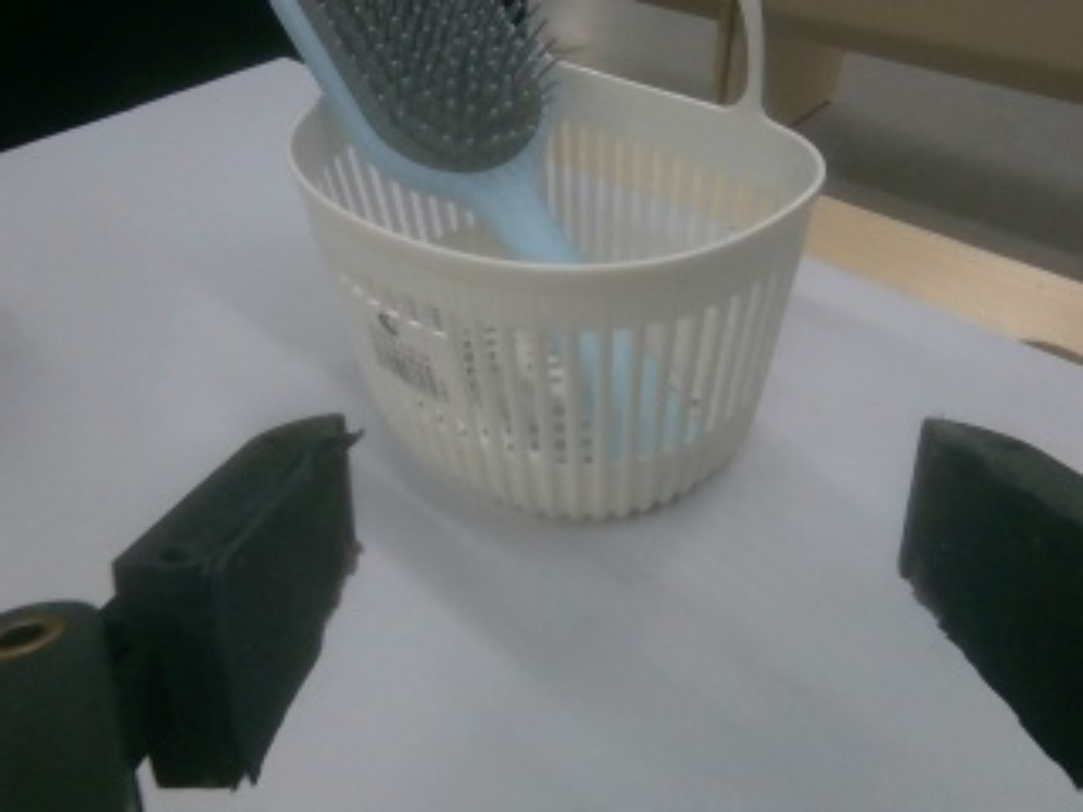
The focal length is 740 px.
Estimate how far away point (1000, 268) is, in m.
0.378
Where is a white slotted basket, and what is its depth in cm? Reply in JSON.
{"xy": [505, 343], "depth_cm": 18.5}
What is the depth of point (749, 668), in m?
0.204
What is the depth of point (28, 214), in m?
0.403
